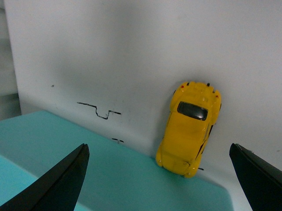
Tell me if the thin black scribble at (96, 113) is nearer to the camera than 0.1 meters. No.
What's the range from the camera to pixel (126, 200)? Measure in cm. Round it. Around 15 centimeters.
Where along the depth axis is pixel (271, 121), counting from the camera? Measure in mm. Around 160 millimeters.
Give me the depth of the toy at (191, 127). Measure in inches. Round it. Around 6 inches.
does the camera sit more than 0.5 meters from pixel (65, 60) No.
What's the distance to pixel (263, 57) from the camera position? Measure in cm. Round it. Around 15 centimeters.
